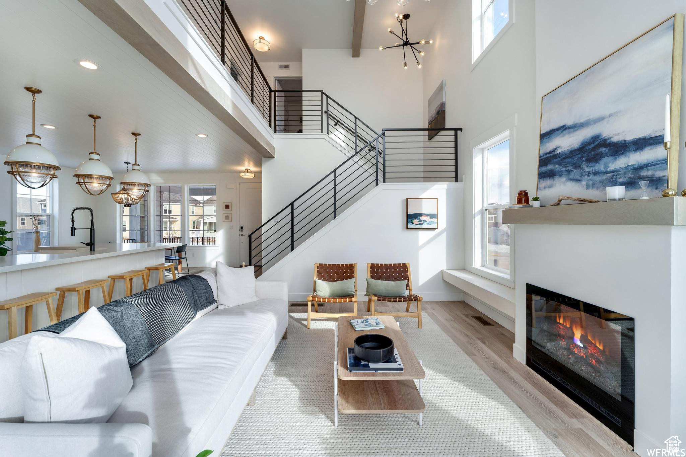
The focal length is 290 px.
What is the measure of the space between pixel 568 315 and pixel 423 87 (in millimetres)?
6163

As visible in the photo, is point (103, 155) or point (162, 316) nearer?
point (162, 316)

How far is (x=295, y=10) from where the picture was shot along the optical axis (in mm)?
5809

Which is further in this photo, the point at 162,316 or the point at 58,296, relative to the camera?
the point at 58,296

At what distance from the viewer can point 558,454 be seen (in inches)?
64.6

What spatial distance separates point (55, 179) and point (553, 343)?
31.4 feet

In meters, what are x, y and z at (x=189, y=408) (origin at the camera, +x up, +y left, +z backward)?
(-0.80, 0.68, -1.30)

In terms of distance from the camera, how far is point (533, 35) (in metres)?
2.96

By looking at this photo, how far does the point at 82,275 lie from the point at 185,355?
2.56 meters

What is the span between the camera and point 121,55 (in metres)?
2.31

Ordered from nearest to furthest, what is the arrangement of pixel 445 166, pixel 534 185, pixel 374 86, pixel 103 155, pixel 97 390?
pixel 97 390
pixel 534 185
pixel 445 166
pixel 103 155
pixel 374 86

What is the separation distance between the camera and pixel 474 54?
4.36 metres

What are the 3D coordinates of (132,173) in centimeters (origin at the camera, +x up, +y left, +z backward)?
(81, 312, -436)

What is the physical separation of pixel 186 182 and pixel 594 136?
8557 millimetres

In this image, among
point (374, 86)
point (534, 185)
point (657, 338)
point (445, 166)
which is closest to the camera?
point (657, 338)

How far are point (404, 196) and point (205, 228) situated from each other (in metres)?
5.84

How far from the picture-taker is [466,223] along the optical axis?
15.6 feet

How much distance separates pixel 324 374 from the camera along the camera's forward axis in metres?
2.50

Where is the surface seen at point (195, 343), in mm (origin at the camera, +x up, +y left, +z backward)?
(-788, 1012, -2023)

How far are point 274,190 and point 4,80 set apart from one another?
3.62 meters

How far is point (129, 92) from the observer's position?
2.99 metres

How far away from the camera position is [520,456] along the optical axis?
5.37 ft

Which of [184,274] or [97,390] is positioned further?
[184,274]
